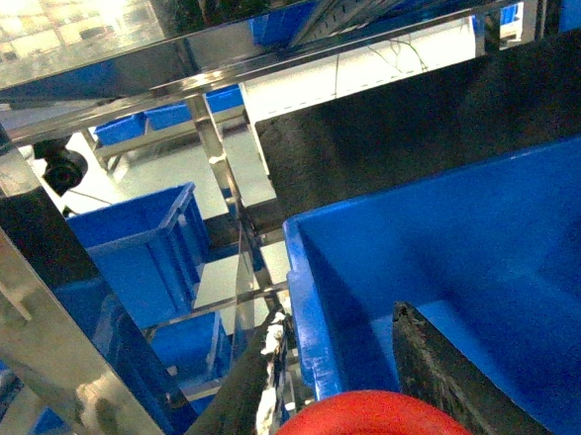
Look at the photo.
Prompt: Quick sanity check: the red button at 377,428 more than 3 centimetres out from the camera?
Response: yes

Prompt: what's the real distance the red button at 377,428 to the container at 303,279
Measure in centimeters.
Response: 27.6 centimetres

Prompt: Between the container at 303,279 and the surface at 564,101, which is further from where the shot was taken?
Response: the surface at 564,101

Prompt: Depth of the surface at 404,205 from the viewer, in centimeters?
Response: 44.5 centimetres

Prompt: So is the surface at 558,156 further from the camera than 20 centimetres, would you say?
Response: yes

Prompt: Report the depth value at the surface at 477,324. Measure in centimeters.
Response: 44.8 centimetres

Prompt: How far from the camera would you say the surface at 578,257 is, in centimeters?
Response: 49.2 centimetres

